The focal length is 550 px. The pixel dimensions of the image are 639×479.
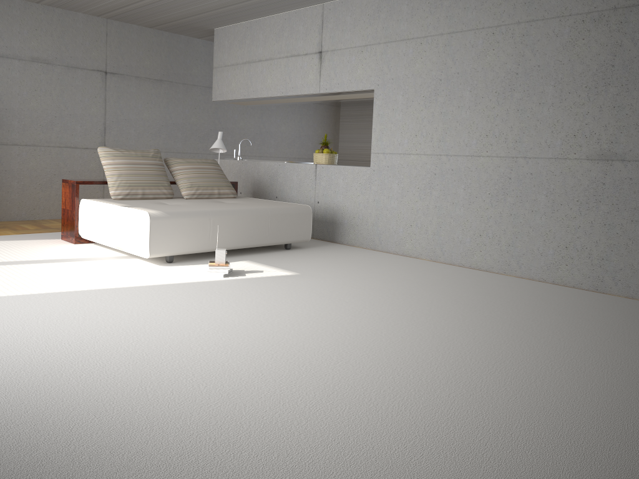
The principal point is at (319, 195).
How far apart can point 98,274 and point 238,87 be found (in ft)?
15.0

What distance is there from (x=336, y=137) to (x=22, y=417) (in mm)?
10792

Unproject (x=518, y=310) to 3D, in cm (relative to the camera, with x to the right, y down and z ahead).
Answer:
(150, 87, 417)

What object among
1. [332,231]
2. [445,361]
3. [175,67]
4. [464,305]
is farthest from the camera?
[175,67]

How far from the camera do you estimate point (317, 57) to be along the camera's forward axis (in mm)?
7398

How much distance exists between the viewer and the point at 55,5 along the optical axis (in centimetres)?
801

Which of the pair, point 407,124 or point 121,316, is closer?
point 121,316

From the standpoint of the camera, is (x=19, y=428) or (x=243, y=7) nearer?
(x=19, y=428)

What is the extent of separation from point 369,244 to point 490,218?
1661mm

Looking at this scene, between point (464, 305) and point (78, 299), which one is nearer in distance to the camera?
point (78, 299)

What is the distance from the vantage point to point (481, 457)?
2.04 m

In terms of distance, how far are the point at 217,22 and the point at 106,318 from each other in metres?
6.18

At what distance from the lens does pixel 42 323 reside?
3.37 meters

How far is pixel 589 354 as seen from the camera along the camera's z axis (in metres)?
3.25

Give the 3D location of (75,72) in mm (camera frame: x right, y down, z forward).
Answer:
(-3722, -1881, 8405)

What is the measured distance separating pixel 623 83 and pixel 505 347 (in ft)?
9.27

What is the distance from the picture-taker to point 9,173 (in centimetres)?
787

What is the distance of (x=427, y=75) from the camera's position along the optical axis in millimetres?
6179

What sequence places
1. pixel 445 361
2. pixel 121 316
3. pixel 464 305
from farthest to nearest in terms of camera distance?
pixel 464 305
pixel 121 316
pixel 445 361

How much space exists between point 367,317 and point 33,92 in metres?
6.57

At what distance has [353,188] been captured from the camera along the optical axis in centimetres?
698

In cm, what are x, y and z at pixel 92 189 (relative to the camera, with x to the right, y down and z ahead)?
(-360, -9, 872)

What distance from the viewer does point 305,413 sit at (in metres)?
2.34
